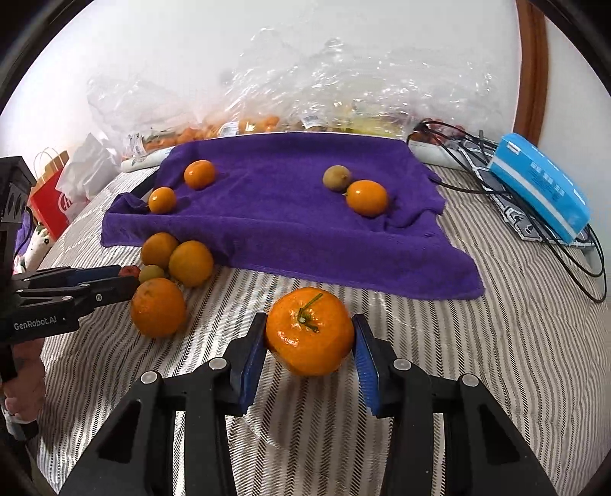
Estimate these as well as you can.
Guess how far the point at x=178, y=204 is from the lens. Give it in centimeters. 24.6
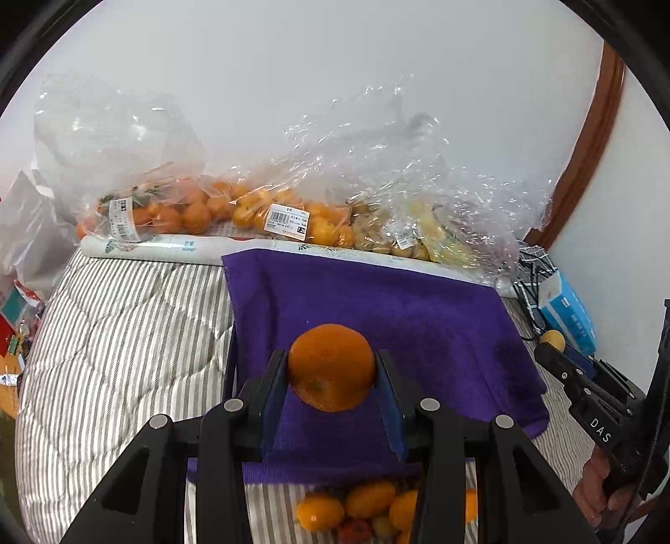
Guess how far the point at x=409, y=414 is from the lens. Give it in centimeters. 7.3
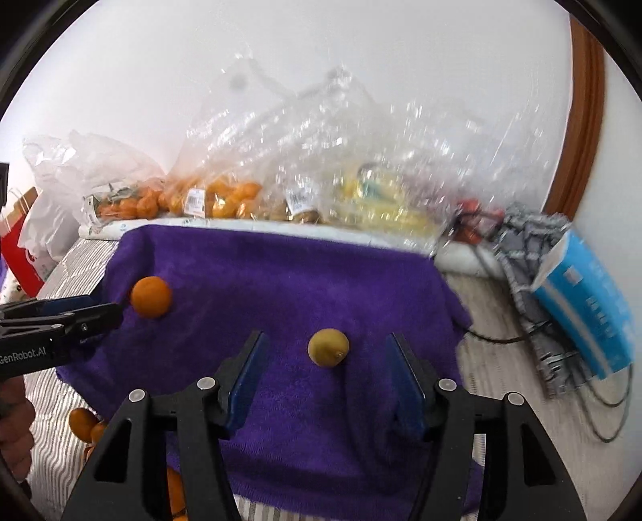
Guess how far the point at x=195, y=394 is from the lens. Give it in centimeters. 6.5
